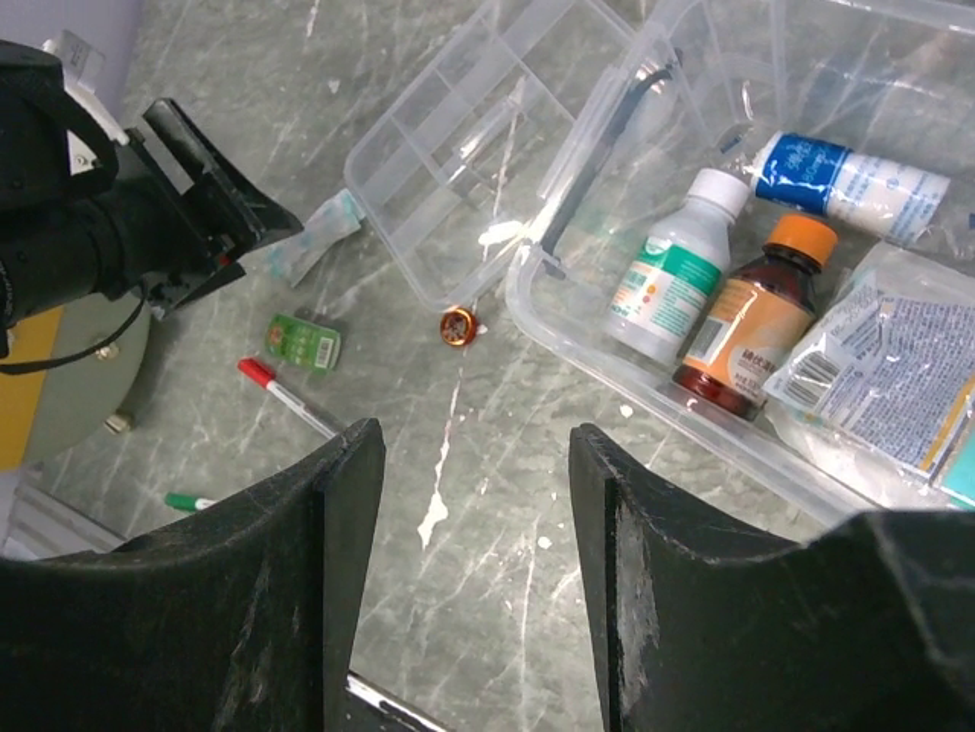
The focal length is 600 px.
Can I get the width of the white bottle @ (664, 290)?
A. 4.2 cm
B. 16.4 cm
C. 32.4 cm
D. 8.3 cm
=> A. 4.2 cm
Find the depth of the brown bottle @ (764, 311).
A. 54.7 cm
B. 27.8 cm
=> B. 27.8 cm
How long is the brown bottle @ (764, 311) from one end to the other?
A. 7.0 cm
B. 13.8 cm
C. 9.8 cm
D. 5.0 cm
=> C. 9.8 cm
